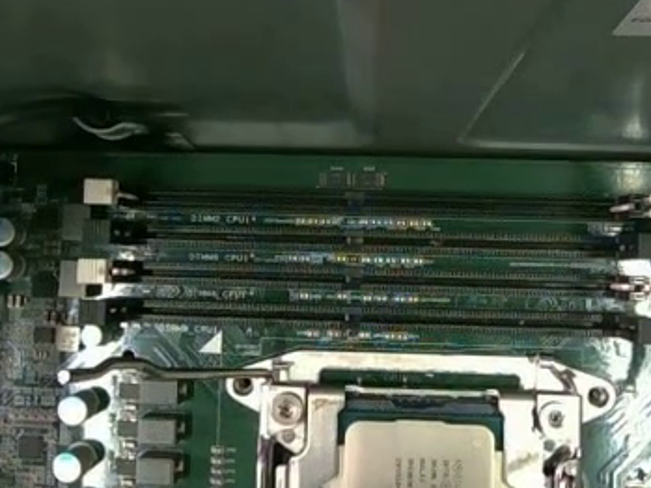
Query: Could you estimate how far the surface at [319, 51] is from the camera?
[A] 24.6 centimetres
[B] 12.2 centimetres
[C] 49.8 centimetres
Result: [B]
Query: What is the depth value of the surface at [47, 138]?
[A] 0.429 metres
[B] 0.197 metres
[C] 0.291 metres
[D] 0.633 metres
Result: [B]
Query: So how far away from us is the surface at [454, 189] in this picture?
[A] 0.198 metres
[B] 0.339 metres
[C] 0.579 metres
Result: [A]
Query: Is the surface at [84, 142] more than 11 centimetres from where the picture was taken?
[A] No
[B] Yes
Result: [B]
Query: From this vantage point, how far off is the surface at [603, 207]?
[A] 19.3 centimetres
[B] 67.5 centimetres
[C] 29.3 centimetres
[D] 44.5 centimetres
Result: [A]
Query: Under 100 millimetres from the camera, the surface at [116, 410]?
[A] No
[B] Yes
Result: [A]
